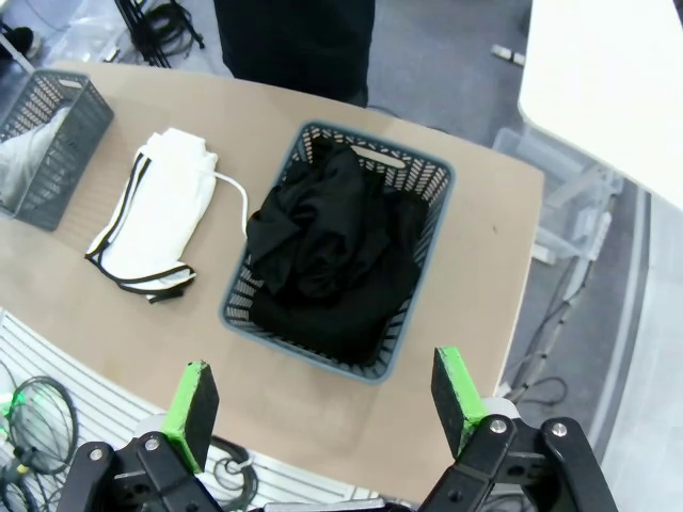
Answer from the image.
Prompt: Taking 120 mm as the threshold, is the point at (92, 466) beyond it from the camera? True or false?
Response: False

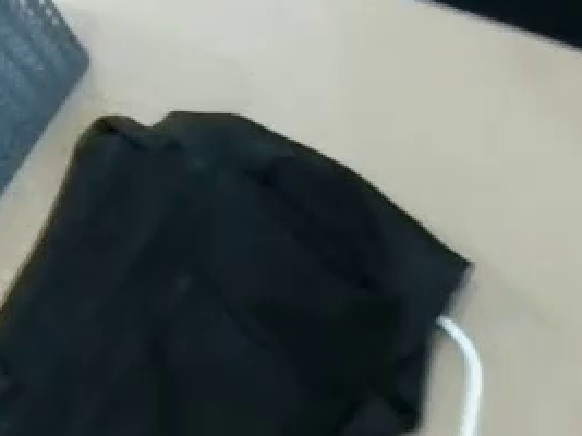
Prompt: Taking 1000 mm as the threshold, is the point at (175, 101) beyond it from the camera? True or false?
Response: False

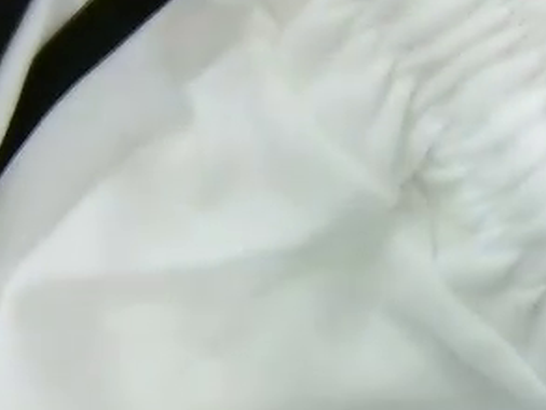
Prompt: Taking 50 mm as the threshold, is the point at (94, 179) beyond it from the camera? True or false?
Response: True

